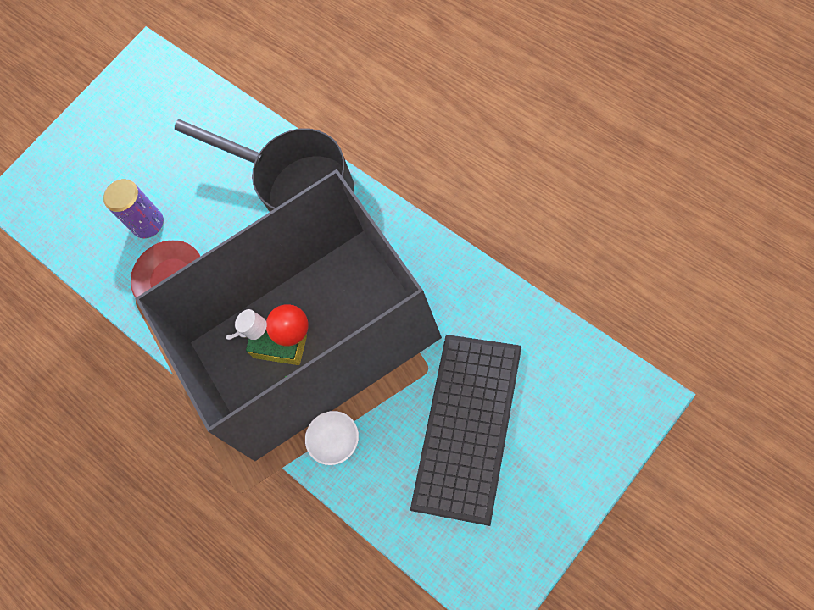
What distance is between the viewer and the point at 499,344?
1549 mm

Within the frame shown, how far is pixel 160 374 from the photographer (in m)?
2.43

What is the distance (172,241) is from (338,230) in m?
0.33

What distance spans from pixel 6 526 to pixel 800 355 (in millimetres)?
2005

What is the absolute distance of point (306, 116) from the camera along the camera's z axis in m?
2.65

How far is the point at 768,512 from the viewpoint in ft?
6.78

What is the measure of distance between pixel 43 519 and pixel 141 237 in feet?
3.25

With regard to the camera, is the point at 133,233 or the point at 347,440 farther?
the point at 133,233

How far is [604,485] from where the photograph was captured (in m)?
1.45

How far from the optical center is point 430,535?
1.47 m

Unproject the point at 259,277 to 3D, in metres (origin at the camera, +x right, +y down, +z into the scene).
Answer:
(-0.256, -0.048, 1.608)

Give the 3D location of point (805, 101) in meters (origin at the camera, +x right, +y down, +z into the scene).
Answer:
(1.042, -0.533, 2.412)

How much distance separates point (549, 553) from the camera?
1.43 meters

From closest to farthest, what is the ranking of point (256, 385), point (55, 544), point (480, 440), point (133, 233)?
point (480, 440), point (256, 385), point (133, 233), point (55, 544)

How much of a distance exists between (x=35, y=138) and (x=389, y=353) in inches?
69.84

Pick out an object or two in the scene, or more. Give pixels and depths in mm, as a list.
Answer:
- keyboard (466,429): 1503 mm
- cylinder (250,324): 1512 mm

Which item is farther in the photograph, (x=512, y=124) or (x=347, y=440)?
(x=512, y=124)

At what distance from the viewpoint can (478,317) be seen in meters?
1.59
